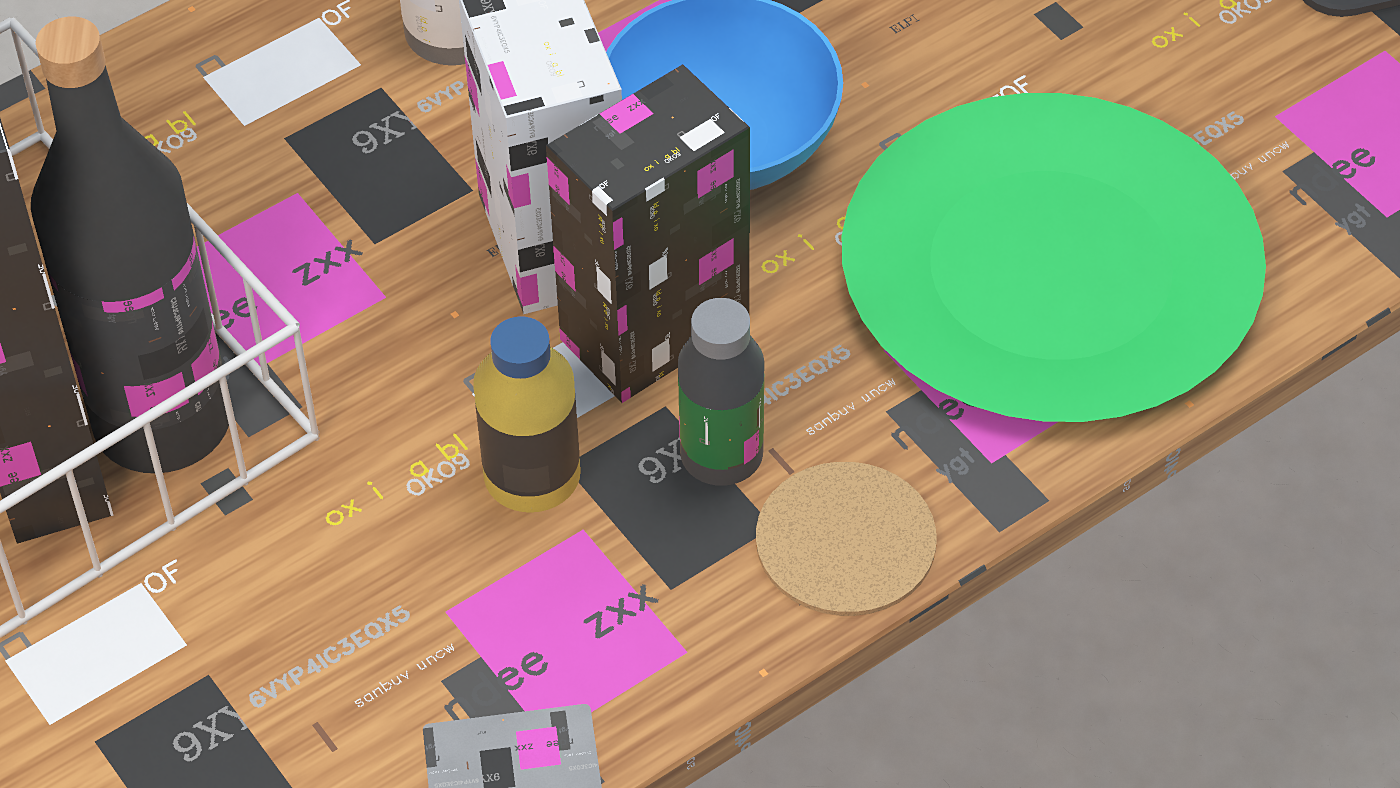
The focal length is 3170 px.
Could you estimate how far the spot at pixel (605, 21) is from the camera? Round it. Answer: 6ft
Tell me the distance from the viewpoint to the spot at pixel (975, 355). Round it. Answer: 6ft
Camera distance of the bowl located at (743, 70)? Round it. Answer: 6ft
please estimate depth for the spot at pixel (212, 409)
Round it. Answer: 6ft
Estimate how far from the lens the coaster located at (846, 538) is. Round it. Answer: 5ft
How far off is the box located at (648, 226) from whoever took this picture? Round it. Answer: 5ft
